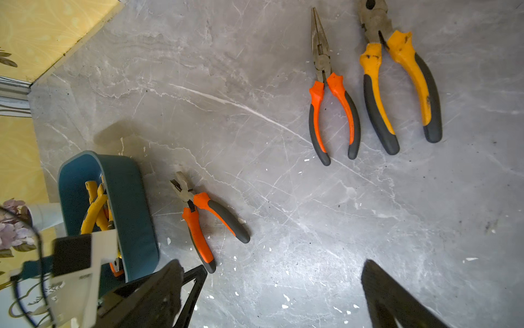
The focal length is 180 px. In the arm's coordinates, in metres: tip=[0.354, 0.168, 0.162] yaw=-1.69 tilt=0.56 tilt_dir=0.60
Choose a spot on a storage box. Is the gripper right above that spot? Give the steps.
Storage box: at (127, 199)
Going straight down, the gripper lands at: (314, 200)
Gap right in the image ~ -0.314 m
Gap up in the image ~ -0.019 m
Image right, in the arm's axes = (cos(yaw), sin(yaw)) = (cos(-1.69), sin(-1.69)) = (-0.119, -0.993)
Image up, in the arm's axes = (-sin(yaw), cos(yaw)) = (0.993, -0.119)
Move = gap right * image right + gap up * image up = -0.314 * (-0.119, -0.993) + (-0.019) * (0.993, -0.119) = (0.018, 0.314) m
Target = tip + move = (0.354, 0.168) + (0.018, 0.314) = (0.372, 0.482) m
Distance to move = sqrt(0.018**2 + 0.314**2) = 0.315 m
Lined up (within 0.02 m)? 0.315 >= 0.02, so no
